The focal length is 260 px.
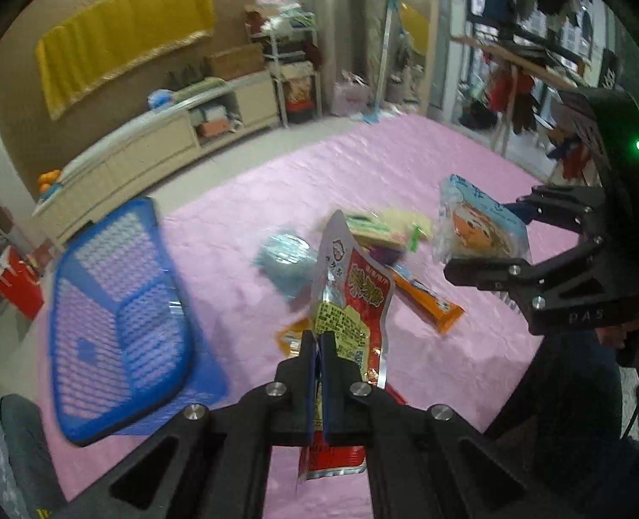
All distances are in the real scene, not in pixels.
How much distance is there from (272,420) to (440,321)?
244mm

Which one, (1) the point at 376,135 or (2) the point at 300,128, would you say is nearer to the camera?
(1) the point at 376,135

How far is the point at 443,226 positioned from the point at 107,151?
1.55 metres

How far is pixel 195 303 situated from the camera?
31.3 cm

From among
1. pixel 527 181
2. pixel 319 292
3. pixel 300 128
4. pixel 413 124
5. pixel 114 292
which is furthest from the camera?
pixel 300 128

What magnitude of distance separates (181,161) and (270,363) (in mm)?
1482

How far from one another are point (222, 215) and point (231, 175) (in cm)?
98.4

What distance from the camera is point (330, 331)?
0.401 ft

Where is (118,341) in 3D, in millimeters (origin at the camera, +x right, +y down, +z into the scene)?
(-286, 114, 276)

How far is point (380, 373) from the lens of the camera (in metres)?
0.14

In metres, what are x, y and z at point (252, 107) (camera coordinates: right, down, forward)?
(-0.417, -0.960, 1.400)

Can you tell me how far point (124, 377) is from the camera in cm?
23.9

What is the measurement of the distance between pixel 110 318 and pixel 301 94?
169.8 cm

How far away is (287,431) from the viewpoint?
0.212 feet

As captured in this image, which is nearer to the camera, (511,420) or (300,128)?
(511,420)

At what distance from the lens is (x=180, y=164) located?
1.32 m

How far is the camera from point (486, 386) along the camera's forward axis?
0.724ft

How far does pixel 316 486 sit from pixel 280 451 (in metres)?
0.05

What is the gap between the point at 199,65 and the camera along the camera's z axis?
1.21 metres

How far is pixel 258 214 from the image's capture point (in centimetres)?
41.1

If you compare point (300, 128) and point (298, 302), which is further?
point (300, 128)

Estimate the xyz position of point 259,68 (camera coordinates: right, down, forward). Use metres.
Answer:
(-0.372, -1.208, 1.294)

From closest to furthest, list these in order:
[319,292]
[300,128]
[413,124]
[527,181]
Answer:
[319,292] → [527,181] → [413,124] → [300,128]
